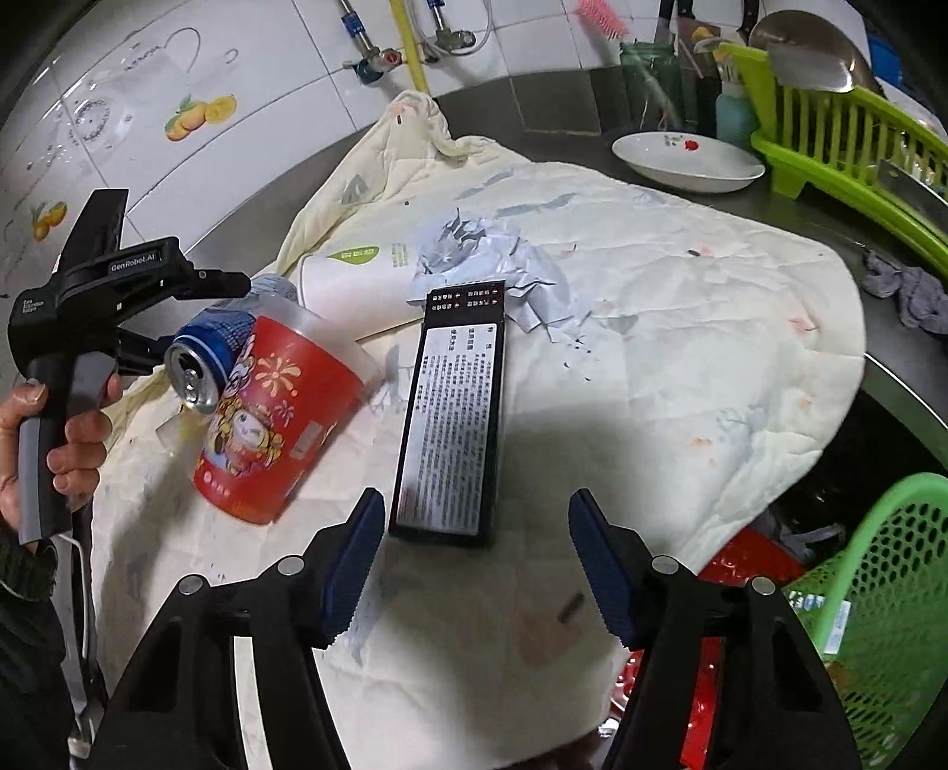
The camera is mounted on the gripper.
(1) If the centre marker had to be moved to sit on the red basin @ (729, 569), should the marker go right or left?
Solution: right
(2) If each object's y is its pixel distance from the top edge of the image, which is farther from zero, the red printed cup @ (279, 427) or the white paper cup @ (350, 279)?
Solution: the red printed cup
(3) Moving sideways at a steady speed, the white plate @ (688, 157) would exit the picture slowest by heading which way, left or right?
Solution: left
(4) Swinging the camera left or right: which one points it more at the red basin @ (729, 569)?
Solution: right
